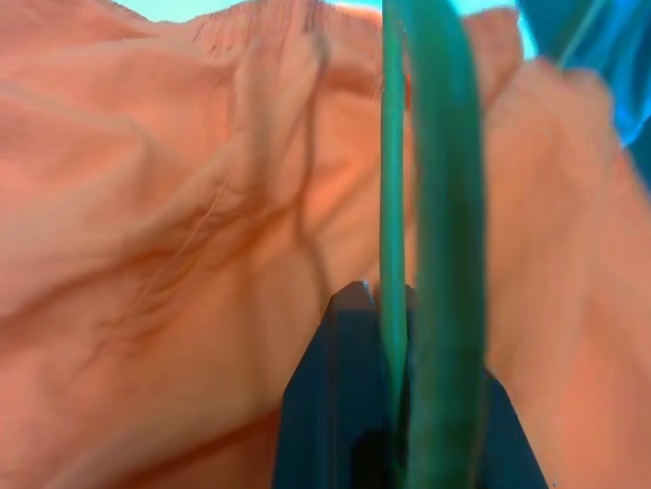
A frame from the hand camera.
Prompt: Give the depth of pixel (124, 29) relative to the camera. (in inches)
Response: About 6.0 inches

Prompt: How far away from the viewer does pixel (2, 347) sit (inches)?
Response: About 4.0 inches

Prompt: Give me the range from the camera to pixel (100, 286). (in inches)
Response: About 4.2 inches

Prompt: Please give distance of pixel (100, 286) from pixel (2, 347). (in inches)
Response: About 1.0 inches

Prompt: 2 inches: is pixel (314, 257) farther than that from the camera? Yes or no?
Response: Yes

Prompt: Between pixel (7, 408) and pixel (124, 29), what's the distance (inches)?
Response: About 4.8 inches

